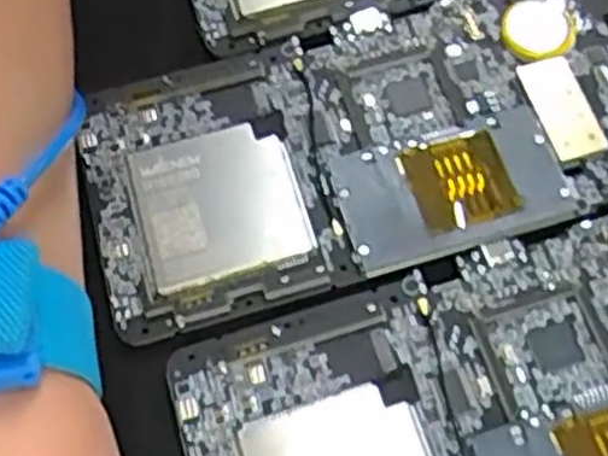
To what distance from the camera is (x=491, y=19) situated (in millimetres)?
245

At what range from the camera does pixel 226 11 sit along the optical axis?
24.9 cm

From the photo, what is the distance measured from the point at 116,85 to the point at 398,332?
10.2 centimetres

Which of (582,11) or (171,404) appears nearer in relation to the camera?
(171,404)

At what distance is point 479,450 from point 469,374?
0.02 meters

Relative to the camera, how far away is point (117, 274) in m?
0.22

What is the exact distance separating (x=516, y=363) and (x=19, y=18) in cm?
13.7

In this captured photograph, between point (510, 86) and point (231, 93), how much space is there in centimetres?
7.6

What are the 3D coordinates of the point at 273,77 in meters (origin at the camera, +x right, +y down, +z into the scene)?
(-0.009, -0.041, 0.241)

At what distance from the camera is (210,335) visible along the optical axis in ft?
0.71

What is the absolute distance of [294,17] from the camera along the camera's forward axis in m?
0.25

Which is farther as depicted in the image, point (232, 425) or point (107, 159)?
point (107, 159)

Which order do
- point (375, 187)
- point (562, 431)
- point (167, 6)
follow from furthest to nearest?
1. point (167, 6)
2. point (375, 187)
3. point (562, 431)

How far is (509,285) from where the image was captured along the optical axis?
0.22 metres

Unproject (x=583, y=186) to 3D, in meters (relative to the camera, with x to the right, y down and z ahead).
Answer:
(0.071, -0.011, 0.226)

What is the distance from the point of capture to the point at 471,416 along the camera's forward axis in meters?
0.21

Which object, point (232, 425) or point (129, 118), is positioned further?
point (129, 118)

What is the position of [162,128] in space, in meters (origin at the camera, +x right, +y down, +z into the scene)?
(-0.038, -0.027, 0.236)

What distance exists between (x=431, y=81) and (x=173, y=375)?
103 mm

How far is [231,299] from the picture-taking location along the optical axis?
0.712ft

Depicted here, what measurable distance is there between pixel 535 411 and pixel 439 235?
0.154ft

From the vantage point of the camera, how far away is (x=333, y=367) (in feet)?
0.70

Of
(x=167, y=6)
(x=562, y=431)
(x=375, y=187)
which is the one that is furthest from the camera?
(x=167, y=6)
